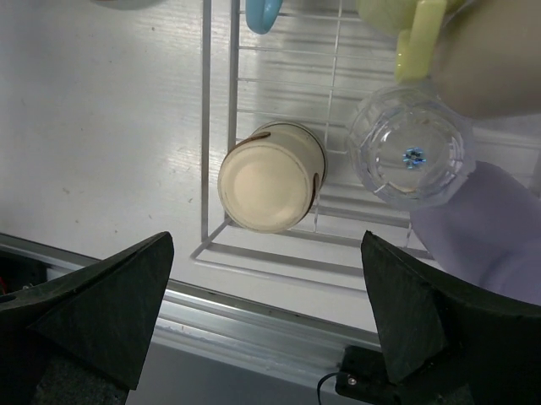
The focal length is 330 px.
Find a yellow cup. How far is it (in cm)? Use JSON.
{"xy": [418, 38], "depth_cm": 18.9}
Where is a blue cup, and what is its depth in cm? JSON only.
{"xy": [264, 13], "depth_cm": 22.7}
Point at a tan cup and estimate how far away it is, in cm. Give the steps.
Position in the image: (270, 177)
Opposite edges: (241, 141), (306, 215)
Size in the image = √((306 − 241)² + (215 − 141)²) = 98 px
Actual size ≈ 6.5 cm
Distance = focal length × actual size / size in the image = 330 × 6.5 / 98 = 21.9 cm
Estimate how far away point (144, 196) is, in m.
0.387
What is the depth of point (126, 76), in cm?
34.9
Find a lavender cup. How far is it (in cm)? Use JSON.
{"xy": [473, 232], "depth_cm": 17.8}
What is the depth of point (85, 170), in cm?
39.2
